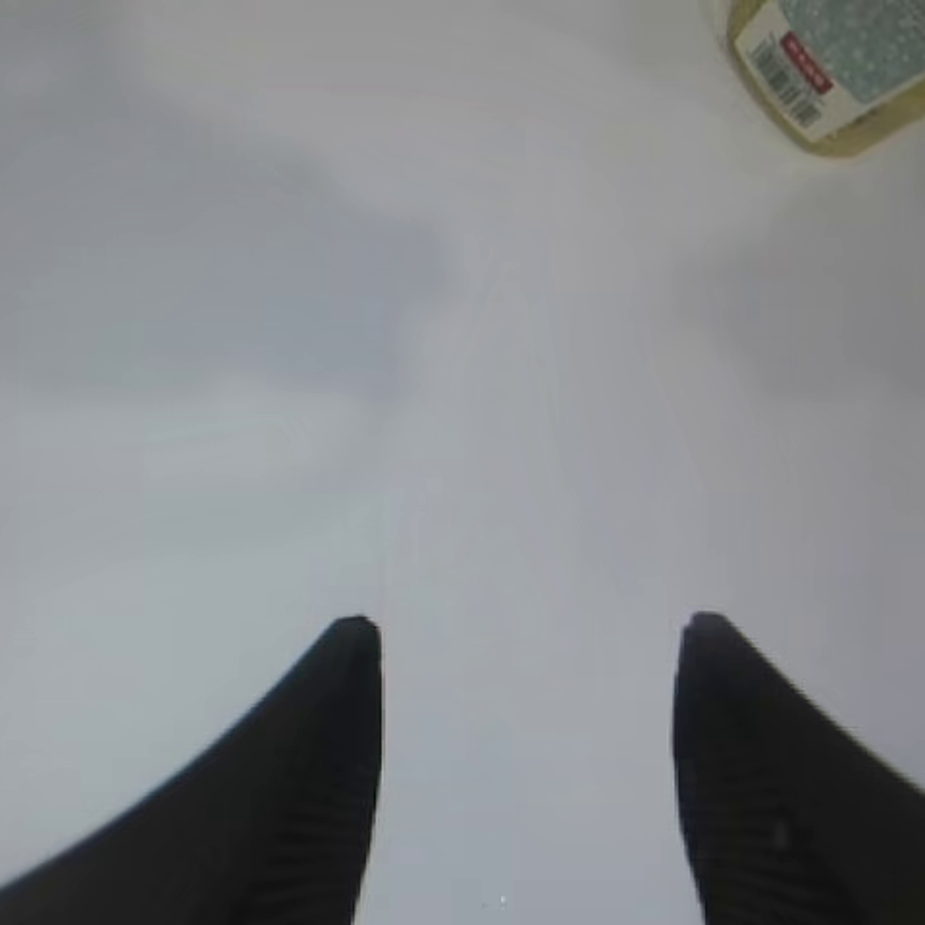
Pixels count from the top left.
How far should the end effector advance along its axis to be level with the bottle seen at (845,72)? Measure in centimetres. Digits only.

13.9

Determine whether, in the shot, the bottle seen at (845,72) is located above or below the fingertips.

above

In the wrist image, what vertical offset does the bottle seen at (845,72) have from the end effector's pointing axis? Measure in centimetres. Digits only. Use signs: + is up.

7.1

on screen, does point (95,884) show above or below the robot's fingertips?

below

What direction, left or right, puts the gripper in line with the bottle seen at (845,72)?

right

